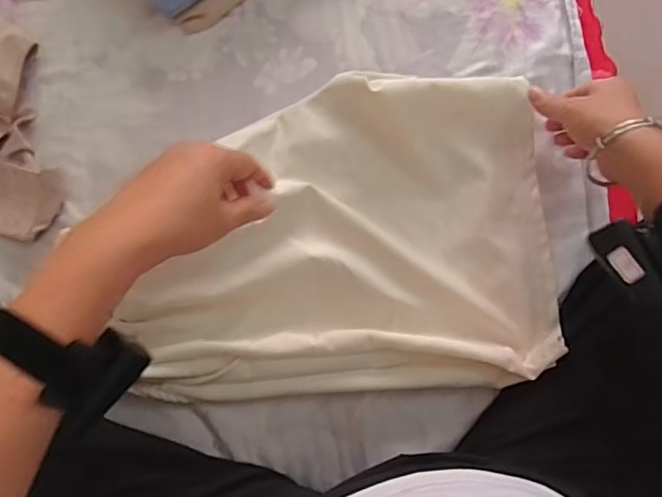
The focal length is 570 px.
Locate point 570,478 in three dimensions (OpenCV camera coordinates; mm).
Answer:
(210, 202, 500)

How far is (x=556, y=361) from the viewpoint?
1.663 ft

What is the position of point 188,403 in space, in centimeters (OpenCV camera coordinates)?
(-13.4, 14.7, 54.5)

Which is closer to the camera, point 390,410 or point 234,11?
point 390,410

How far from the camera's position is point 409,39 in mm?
598

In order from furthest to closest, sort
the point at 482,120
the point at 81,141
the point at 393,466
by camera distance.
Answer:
the point at 81,141, the point at 482,120, the point at 393,466

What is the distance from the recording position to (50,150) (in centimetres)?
59.6

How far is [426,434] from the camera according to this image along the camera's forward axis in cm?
55.1

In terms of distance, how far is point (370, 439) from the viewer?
551mm

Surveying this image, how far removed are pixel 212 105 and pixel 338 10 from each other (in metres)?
0.17

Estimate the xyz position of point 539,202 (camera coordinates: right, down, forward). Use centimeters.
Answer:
(20.5, -4.5, 56.0)

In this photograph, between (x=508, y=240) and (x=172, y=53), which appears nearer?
(x=508, y=240)

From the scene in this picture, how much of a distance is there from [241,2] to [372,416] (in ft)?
1.48

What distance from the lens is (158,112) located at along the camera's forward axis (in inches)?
23.73

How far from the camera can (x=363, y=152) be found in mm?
553

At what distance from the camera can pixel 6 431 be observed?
287 millimetres

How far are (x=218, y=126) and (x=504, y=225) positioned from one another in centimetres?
30.6

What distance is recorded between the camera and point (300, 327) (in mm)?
560

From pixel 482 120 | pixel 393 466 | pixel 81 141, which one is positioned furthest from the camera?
pixel 81 141

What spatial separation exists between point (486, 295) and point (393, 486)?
0.22 meters

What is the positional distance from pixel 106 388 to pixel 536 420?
372 mm

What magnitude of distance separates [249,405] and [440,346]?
7.41 inches
